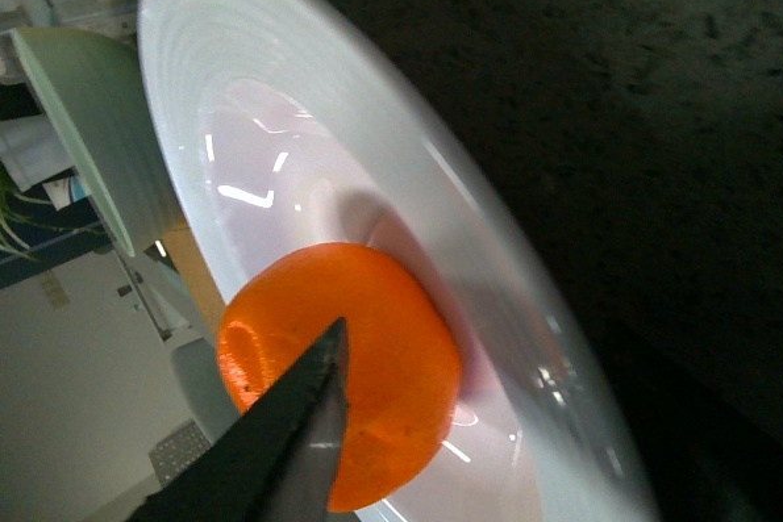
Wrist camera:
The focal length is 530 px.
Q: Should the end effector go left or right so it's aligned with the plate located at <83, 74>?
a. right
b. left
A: b.
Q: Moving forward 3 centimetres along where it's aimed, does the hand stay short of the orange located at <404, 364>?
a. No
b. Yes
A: a.
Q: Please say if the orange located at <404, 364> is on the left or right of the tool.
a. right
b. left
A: b.
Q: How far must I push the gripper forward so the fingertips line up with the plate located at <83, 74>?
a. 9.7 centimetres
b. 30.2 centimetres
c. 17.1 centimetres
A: c.
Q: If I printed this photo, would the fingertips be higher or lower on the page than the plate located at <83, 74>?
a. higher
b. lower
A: b.
